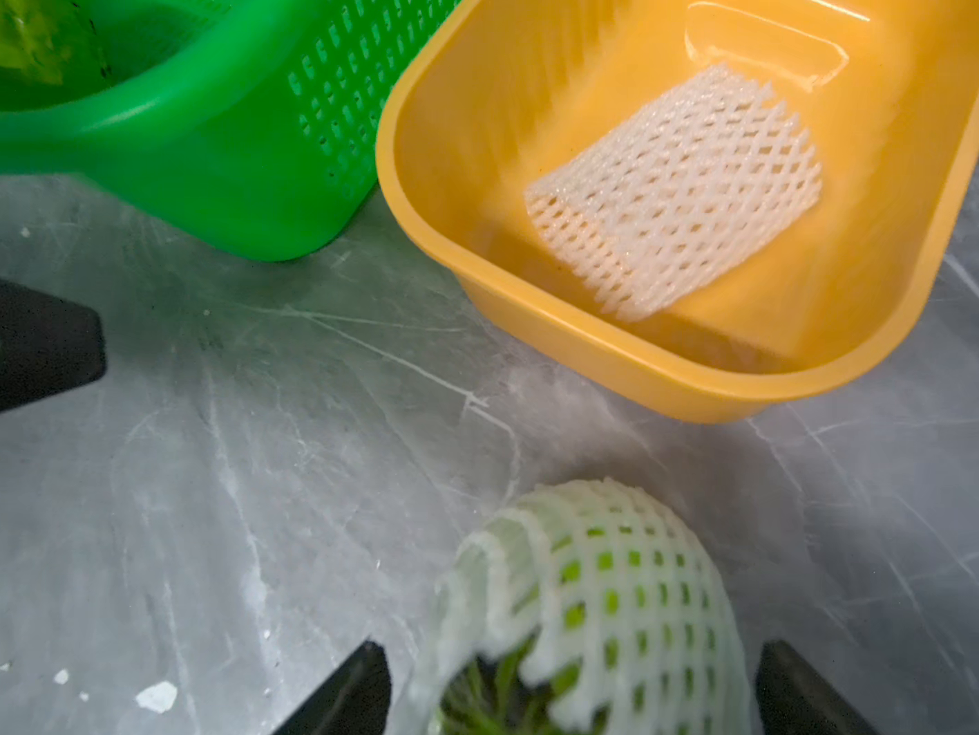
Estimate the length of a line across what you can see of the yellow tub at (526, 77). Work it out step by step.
True span: about 15.4 cm
Edge pixels: (392, 210), (958, 210)
Apparent span = 958 - 392 = 566 px
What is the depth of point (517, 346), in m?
0.190
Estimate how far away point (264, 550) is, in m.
0.169
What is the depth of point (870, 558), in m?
0.160
